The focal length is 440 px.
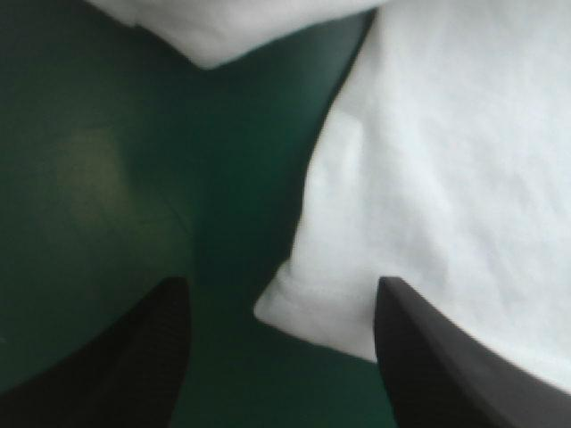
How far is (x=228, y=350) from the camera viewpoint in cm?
14.9

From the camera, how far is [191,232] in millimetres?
133

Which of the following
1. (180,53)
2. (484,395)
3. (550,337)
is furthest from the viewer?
(550,337)

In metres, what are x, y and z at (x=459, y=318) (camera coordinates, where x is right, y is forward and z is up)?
(0.055, 0.139, -0.040)

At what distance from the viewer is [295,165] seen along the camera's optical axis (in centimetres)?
12.5

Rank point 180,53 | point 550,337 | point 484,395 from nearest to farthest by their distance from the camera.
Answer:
point 484,395 < point 180,53 < point 550,337

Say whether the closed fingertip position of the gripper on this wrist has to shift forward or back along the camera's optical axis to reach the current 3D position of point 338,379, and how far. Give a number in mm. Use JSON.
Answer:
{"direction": "forward", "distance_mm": 34}

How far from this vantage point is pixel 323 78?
4.59 inches

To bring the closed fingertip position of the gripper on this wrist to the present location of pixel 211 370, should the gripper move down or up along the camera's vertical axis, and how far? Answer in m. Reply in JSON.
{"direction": "down", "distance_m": 0.030}

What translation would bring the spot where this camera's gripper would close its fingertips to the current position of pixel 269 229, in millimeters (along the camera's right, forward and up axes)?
(-5, 13, 20)

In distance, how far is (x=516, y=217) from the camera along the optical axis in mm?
130

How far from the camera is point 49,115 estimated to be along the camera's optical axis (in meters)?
0.120

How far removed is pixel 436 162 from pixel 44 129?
0.108 m

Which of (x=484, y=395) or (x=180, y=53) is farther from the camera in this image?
(x=180, y=53)

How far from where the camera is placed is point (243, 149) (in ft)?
0.405

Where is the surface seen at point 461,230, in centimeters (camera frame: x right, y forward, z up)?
(5.3, 13.1, -1.1)

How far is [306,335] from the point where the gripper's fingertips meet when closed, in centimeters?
2.5

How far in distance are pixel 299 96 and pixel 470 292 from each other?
0.263 feet

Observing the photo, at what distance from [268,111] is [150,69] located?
0.033 m

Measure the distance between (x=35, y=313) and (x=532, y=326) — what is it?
0.514ft

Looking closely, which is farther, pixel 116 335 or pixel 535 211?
pixel 535 211

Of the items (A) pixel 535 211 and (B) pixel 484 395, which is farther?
(A) pixel 535 211

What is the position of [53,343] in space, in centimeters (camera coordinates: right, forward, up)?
(-7.5, 14.7, -5.0)

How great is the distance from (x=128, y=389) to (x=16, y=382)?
0.106m

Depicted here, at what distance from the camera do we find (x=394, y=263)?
0.133 metres

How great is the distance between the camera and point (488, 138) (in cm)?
12.2

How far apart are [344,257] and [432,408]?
0.056 metres
